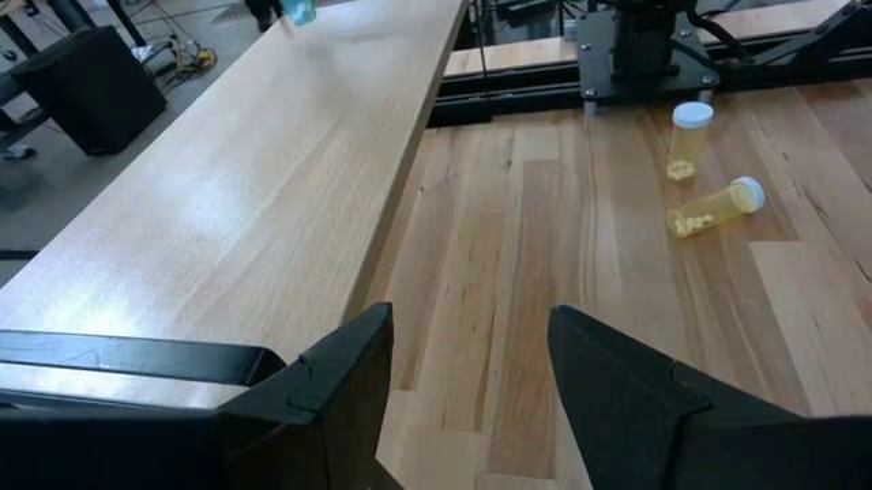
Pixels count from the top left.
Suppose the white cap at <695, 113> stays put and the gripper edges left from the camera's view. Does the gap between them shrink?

No

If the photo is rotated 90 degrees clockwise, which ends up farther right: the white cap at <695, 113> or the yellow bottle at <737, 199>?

The white cap

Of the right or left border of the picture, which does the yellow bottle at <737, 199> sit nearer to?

Right

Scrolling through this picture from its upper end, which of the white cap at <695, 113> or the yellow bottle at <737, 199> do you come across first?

The white cap

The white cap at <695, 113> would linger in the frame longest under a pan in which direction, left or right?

Right

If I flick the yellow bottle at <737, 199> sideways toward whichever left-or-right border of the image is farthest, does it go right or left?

Left

